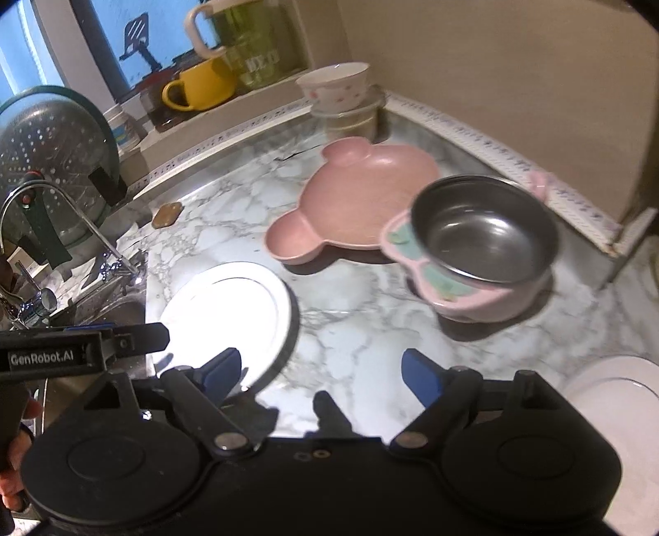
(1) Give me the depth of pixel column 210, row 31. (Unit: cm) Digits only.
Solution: 37.2
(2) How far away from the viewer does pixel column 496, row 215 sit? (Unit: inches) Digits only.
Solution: 9.4
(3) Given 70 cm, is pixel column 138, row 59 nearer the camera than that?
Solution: yes
